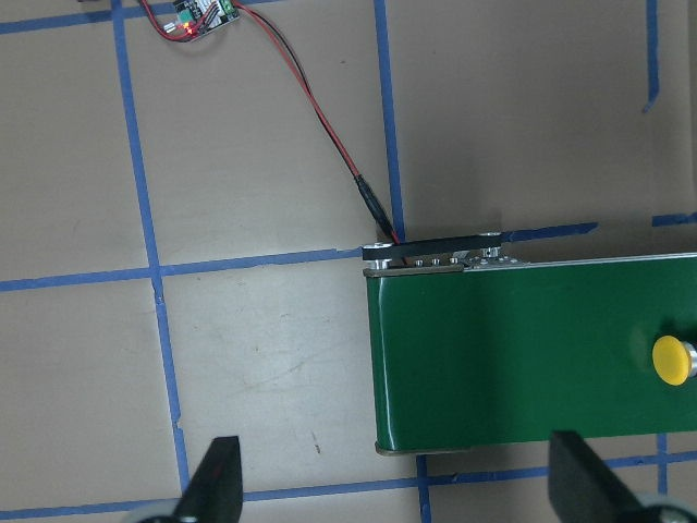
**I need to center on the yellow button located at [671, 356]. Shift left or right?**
right

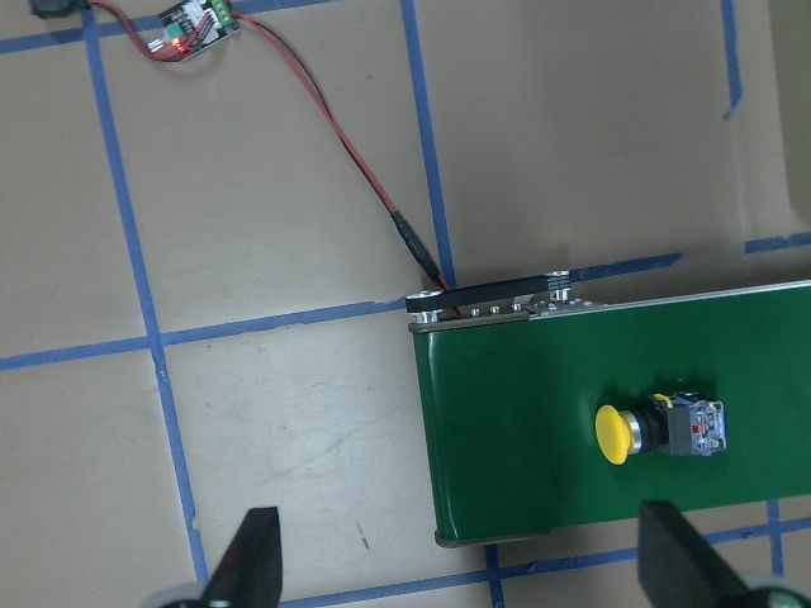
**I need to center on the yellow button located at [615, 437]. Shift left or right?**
right

